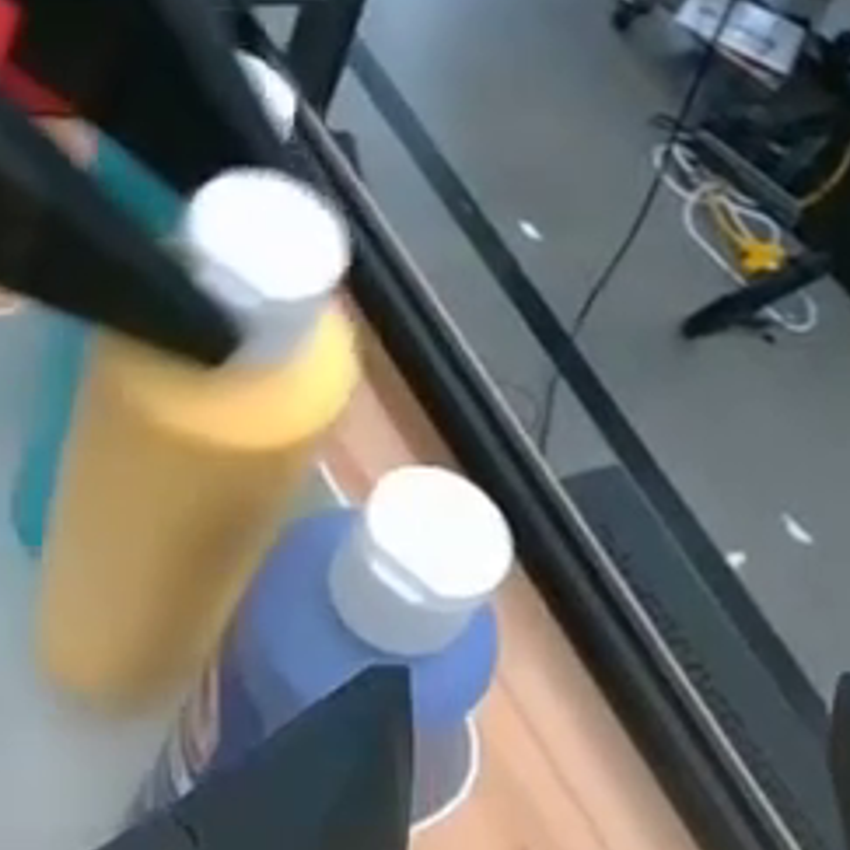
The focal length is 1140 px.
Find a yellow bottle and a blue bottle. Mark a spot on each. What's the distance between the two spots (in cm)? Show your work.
Yellow bottle: at (190, 442), depth ≈ 20.1 cm
Blue bottle: at (379, 578), depth ≈ 19.4 cm
Difference across the image ≈ 4.2 cm
Depth difference = 20.1 − 19.4 = 0.7 cm
Distance = √(difference across the image² + depth difference²) = √(4.2² + 0.7²) = 4.3 cm
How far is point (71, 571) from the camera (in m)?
0.253
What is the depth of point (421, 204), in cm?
196.2
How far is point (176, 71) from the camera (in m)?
0.199
